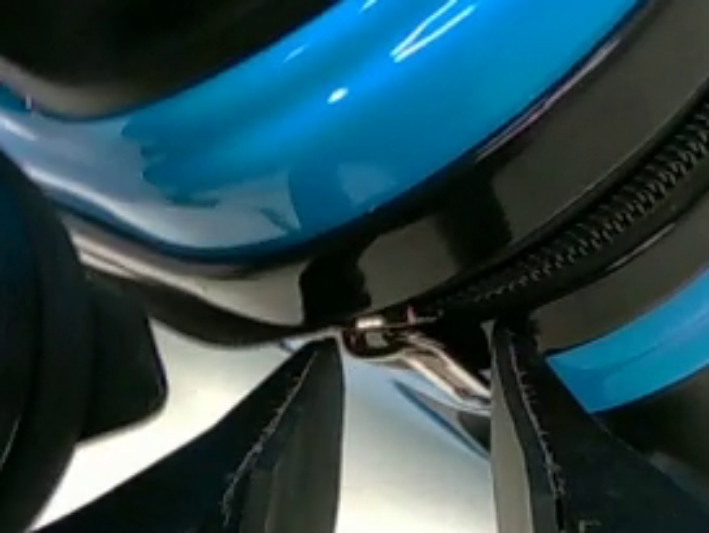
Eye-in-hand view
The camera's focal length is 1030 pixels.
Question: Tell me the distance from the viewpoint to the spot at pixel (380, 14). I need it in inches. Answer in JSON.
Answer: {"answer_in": 4.4}

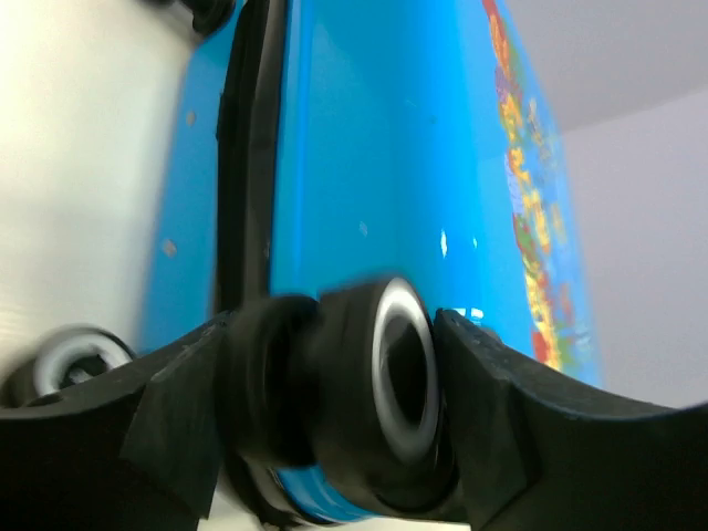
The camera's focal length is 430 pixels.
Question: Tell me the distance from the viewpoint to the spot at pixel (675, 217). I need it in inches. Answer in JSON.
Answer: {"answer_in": 28.2}

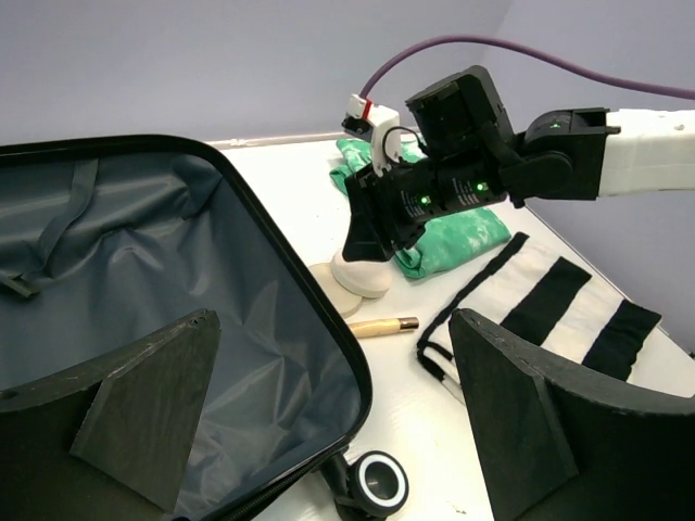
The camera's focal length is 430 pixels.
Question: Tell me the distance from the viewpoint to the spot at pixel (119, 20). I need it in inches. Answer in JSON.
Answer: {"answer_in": 21.1}

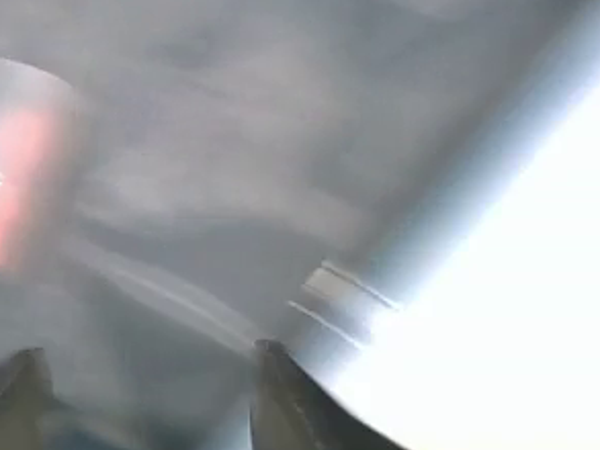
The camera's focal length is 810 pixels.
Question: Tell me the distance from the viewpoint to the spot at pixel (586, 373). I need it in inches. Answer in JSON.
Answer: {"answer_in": 13.5}

